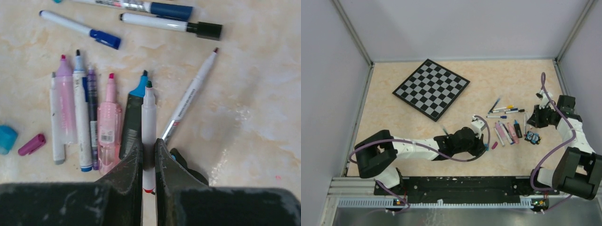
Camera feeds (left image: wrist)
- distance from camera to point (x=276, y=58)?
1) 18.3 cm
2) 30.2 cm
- 1)
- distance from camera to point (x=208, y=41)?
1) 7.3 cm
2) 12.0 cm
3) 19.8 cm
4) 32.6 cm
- 3)
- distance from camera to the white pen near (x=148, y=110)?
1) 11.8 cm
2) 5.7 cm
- 1)
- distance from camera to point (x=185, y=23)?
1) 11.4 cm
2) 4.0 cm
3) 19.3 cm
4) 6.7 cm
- 3)
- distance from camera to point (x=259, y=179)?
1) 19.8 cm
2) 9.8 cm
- 1)
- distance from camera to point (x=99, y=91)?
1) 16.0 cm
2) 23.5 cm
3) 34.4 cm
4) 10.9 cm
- 2)
